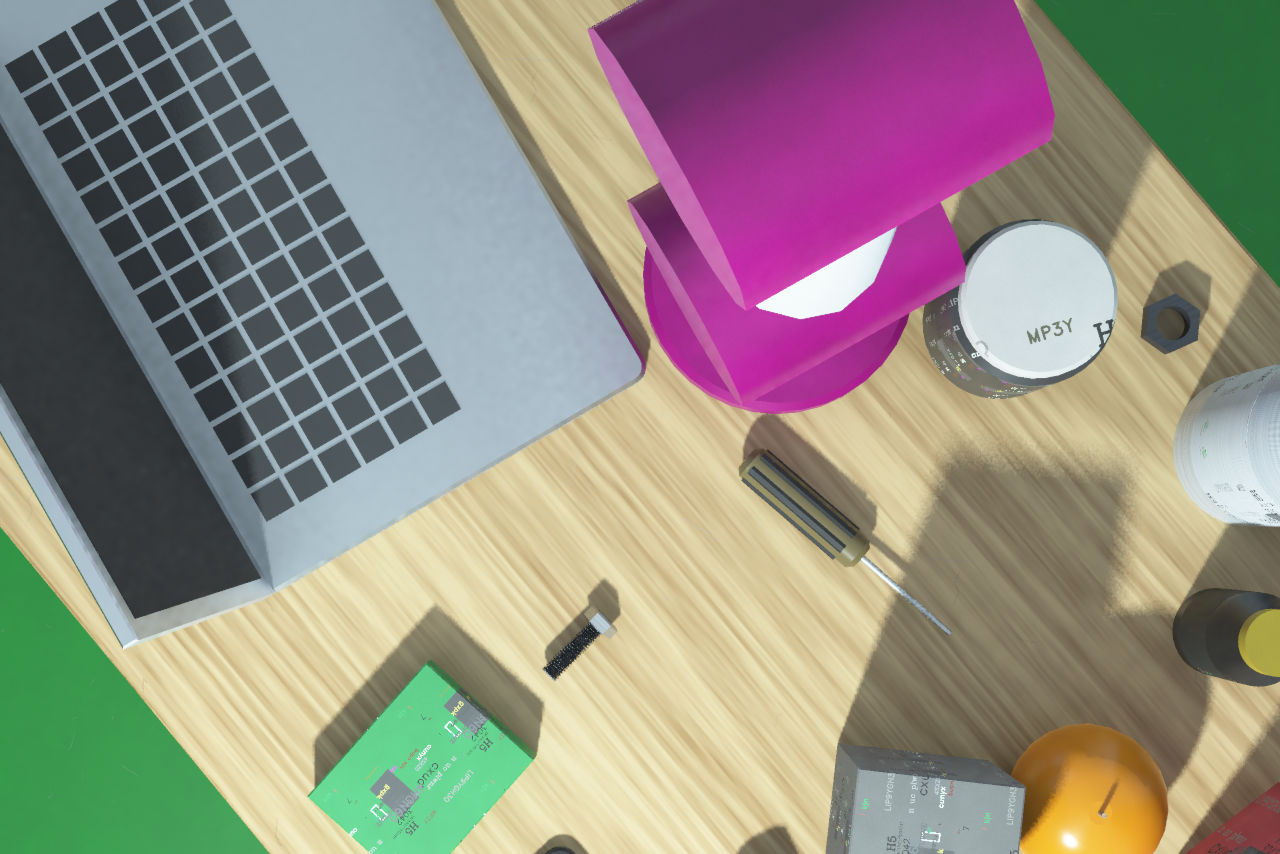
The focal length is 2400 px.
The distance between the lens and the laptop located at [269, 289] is one thousand one hundred ninety-two millimetres.
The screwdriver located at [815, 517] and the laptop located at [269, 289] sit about two hundred ninety-three millimetres from each other.
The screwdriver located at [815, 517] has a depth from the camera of one thousand one hundred seventy-nine millimetres.
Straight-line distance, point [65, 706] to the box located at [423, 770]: nine hundred sixty-one millimetres.
